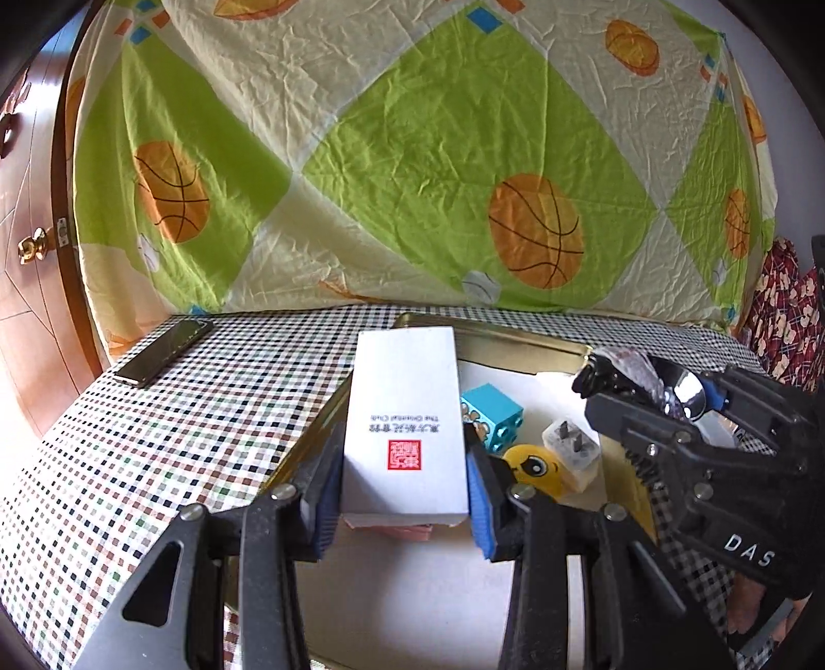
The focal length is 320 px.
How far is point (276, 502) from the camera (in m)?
0.07
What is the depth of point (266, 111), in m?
0.28
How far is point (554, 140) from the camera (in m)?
0.31
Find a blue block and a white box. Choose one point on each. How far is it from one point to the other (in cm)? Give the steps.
Blue block: at (496, 417), depth ≈ 20.4 cm
White box: at (405, 471), depth ≈ 9.4 cm
Difference in the image plane ≈ 6.3 cm
Depth difference = 20.4 - 9.4 = 11.0 cm
Distance = √(difference in the image plane² + depth difference²) = √(6.3² + 11.0²) = 12.7 cm
